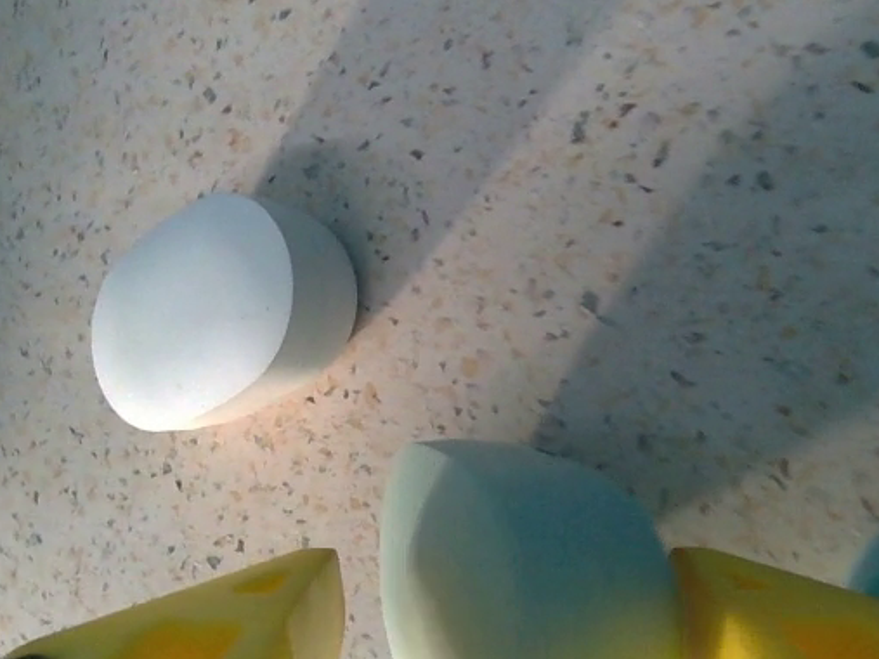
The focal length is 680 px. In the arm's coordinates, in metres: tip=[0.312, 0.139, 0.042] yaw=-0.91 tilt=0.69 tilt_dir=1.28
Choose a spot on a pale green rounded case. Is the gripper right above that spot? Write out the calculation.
Pale green rounded case: pixel (526, 595)
Going straight down, the gripper lands at: (503, 585)
Offset right in the image ≈ 0.008 m
Offset up in the image ≈ 0.002 m
Image right, in the arm's axes = (cos(yaw), sin(yaw)) = (cos(-0.91), sin(-0.91)) = (0.614, -0.790)
Image up, in the arm's axes = (-sin(yaw), cos(yaw)) = (0.790, 0.614)
Move = offset right × image right + offset up × image up = 0.008 × (0.614, -0.790) + 0.002 × (0.790, 0.614) = (0.006, -0.005) m
Goal = tip + move = (0.312, 0.139) + (0.006, -0.005) = (0.318, 0.134) m
Length of the move = √(0.006² + (-0.005)²) = 0.008 m
Lined up (within 0.02 m)? 0.008 < 0.02, so yes
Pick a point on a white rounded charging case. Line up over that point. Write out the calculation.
White rounded charging case: pixel (222, 309)
Going straight down, the gripper lands at: (503, 585)
Offset right in the image ≈ -0.059 m
Offset up in the image ≈ 0.042 m
Image right, in the arm's axes = (cos(yaw), sin(yaw)) = (cos(-0.91), sin(-0.91)) = (0.614, -0.790)
Image up, in the arm's axes = (-sin(yaw), cos(yaw)) = (0.790, 0.614)
Move = offset right × image right + offset up × image up = -0.059 × (0.614, -0.790) + 0.042 × (0.790, 0.614) = (-0.003, 0.072) m
Goal = tip + move = (0.312, 0.139) + (-0.003, 0.072) = (0.309, 0.211) m
Length of the move = √((-0.003)² + 0.072²) = 0.072 m
Already lined up (within 0.02 m)? 0.072 ≥ 0.02, so no
